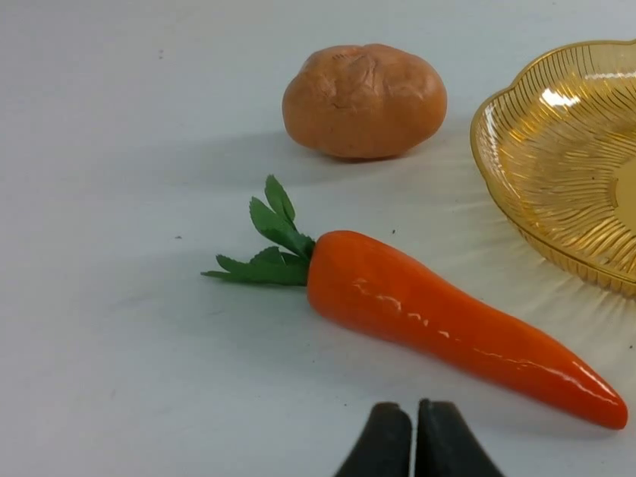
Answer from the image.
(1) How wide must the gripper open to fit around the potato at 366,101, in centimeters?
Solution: 6.1 centimeters
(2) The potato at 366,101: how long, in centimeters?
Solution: 9.2 centimeters
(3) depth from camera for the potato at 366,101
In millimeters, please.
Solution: 370 millimeters
